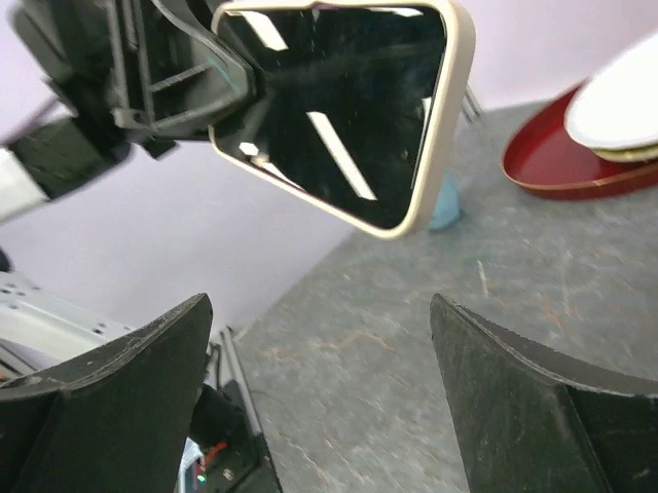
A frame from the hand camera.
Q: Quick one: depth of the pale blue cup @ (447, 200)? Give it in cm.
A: about 56.9 cm
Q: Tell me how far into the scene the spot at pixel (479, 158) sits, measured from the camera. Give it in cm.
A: about 69.6 cm
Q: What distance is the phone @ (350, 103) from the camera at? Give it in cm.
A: about 14.5 cm
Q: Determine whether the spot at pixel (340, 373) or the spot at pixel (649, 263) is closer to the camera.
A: the spot at pixel (649, 263)
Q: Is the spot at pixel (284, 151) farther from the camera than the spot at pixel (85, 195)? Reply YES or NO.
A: NO
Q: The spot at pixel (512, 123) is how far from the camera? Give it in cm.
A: about 72.4 cm
